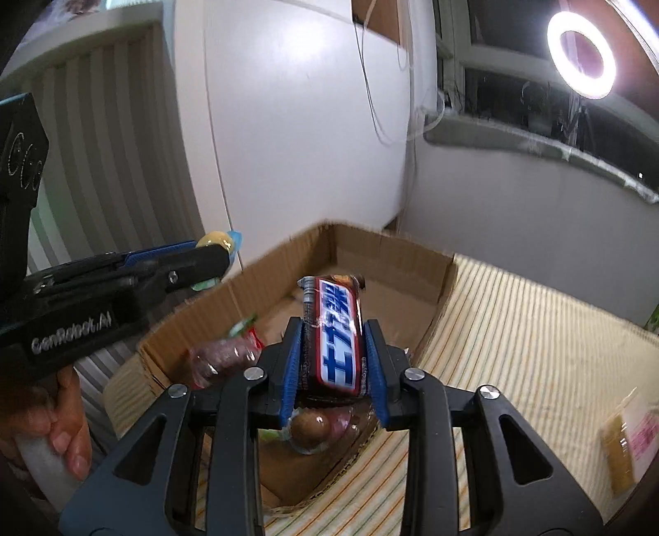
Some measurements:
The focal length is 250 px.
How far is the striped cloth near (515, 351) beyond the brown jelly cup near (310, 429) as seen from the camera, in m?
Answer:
0.054 m
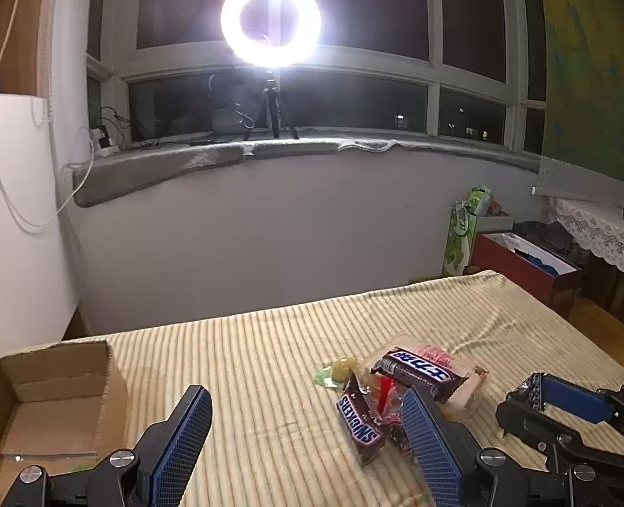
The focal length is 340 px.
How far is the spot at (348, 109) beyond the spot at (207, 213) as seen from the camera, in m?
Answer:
0.773 m
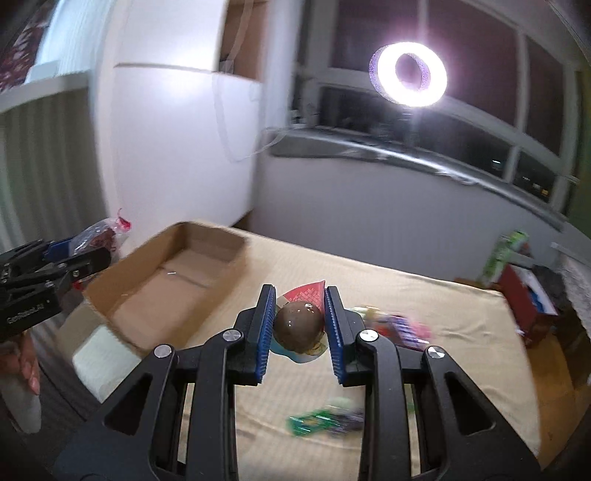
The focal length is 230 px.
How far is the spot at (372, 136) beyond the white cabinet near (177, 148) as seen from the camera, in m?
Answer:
0.792 m
